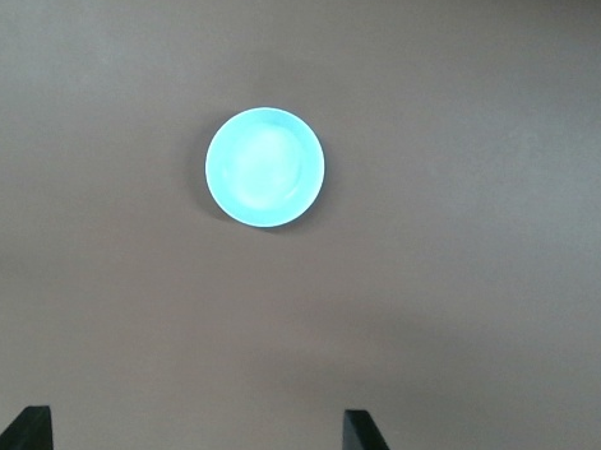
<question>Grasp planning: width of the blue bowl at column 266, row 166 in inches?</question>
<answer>4.8</answer>
